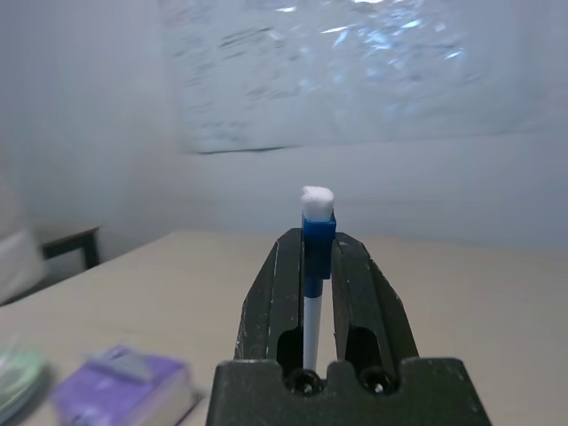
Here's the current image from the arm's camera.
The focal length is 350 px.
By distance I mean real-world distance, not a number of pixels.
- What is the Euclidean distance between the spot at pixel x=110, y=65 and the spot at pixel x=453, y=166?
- Straight line: 1.59 meters.
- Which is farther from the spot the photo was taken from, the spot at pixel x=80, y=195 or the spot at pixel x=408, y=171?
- The spot at pixel x=80, y=195 lies farther out.
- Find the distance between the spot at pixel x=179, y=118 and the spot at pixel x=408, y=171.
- 1.02 meters or so.
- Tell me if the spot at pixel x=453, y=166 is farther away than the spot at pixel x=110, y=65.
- Nope.
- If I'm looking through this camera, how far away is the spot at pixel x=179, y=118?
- I'd say 1.58 meters.
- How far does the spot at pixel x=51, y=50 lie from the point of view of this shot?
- 1.79 meters or so.
